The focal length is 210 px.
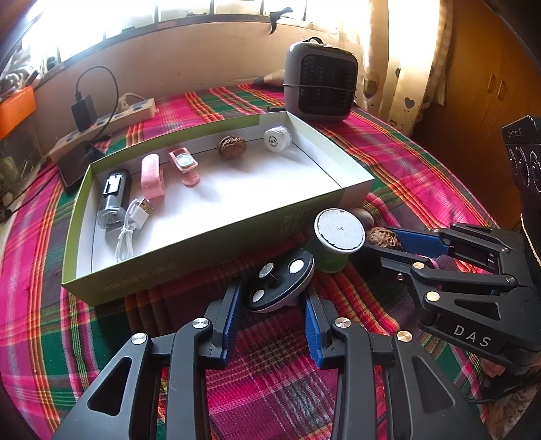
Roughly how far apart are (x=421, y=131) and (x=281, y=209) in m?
1.032

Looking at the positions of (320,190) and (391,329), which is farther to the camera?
(320,190)

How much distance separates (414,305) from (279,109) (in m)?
0.332

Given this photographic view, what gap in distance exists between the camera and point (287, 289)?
0.320 feet

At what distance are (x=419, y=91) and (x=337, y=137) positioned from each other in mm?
730

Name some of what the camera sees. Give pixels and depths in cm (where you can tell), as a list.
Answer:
- green box (189,267): 12.1 cm
- white cap (277,138): 20.6 cm
- phone (76,162)
- white USB cable (130,223)

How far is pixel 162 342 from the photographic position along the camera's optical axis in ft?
0.223

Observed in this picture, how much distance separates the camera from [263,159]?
0.699ft

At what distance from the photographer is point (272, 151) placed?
0.729 feet

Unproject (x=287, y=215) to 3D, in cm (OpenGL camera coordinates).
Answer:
(1.1, 0.9, -12.9)

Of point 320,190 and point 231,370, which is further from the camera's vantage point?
point 320,190

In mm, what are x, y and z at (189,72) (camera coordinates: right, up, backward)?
(-204, 400, -389)

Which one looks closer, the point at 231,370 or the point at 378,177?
the point at 231,370

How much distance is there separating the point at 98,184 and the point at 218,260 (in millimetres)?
172

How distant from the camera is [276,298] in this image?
0.097 meters

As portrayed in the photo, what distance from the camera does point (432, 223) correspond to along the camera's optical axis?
17.7 centimetres

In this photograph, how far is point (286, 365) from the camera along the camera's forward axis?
0.324 ft

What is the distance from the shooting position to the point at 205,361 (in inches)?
2.54
